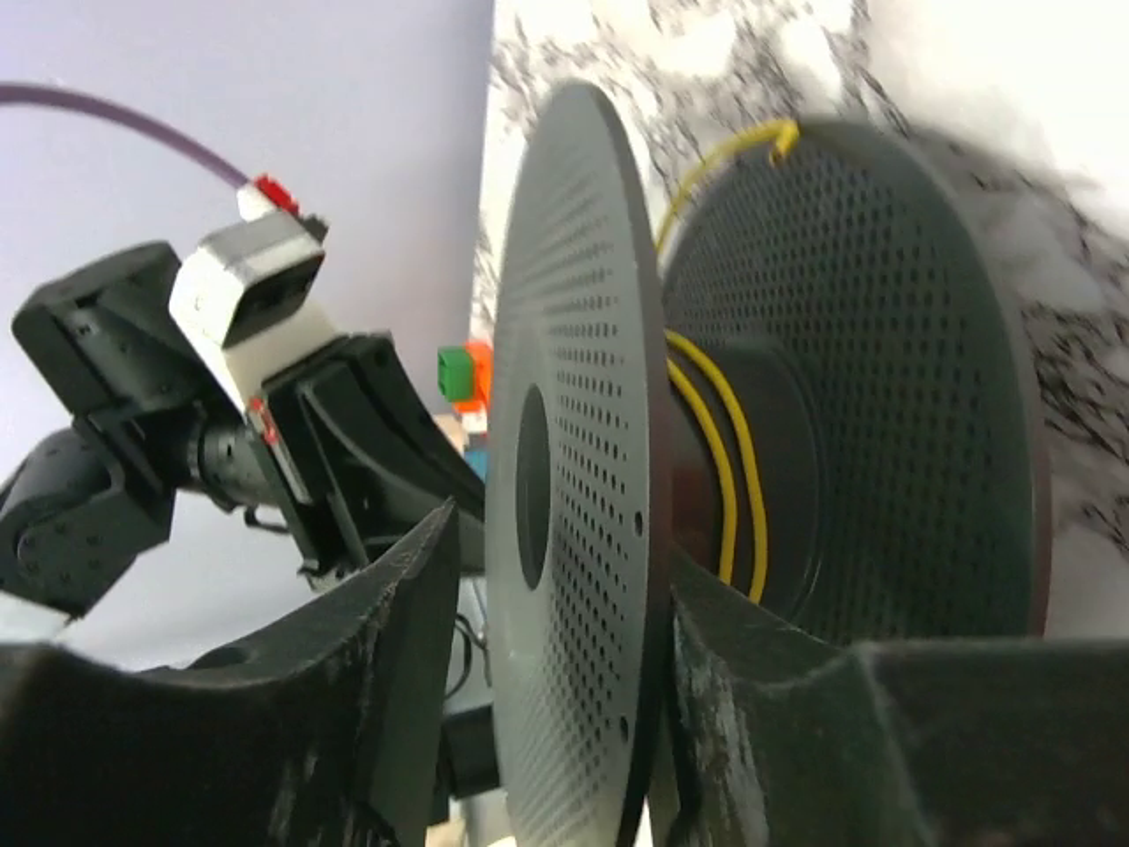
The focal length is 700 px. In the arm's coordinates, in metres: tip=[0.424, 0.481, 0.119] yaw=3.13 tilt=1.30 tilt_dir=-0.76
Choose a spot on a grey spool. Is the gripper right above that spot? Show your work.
Grey spool: pixel (837, 260)
Spot straight below the gripper: (877, 478)
Error right in the image ≈ 0.004 m
Error up in the image ≈ 0.055 m
Image right, in the arm's axes = (cos(yaw), sin(yaw)) = (cos(3.13), sin(3.13)) = (-1.000, 0.012)
Image up, in the arm's axes = (-sin(yaw), cos(yaw)) = (-0.012, -1.000)
Move = error right × image right + error up × image up = 0.004 × (-1.000, 0.012) + 0.055 × (-0.012, -1.000) = (-0.005, -0.055) m
Goal = tip + move = (0.424, 0.481) + (-0.005, -0.055) = (0.419, 0.426) m
Distance to move = √((-0.005)² + (-0.055)²) = 0.055 m
Lined up (within 0.02 m)? 0.055 ≥ 0.02, so no
